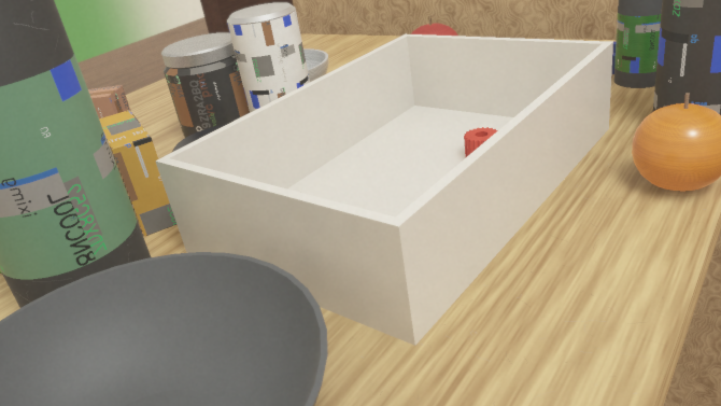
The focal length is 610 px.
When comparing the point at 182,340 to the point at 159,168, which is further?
the point at 159,168

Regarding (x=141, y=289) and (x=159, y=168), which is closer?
(x=141, y=289)

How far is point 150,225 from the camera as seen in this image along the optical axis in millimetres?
472

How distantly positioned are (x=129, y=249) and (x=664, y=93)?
1.364ft

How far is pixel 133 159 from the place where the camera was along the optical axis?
1.469ft

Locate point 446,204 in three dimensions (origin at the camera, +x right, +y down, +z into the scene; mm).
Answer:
(45, 1, 321)

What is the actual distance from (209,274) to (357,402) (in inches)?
4.22

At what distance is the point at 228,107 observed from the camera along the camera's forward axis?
608 millimetres

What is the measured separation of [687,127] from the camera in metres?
0.386

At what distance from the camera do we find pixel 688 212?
39.4 cm

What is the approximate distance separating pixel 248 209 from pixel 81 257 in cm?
10.6

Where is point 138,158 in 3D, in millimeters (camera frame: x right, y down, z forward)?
(-165, -33, 449)

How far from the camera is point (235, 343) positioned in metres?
0.322

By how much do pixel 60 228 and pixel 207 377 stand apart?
0.417ft

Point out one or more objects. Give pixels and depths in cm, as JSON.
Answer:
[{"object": "can", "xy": [710, 36], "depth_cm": 43.7}, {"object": "bottle", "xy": [639, 23], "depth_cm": 55.7}, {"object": "jar", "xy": [205, 82], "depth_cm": 59.0}, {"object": "box", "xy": [139, 171], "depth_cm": 45.3}]

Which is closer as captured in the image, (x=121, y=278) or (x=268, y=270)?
(x=268, y=270)

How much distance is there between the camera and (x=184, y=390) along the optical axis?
1.034 ft

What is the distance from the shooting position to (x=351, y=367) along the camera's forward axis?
0.317m
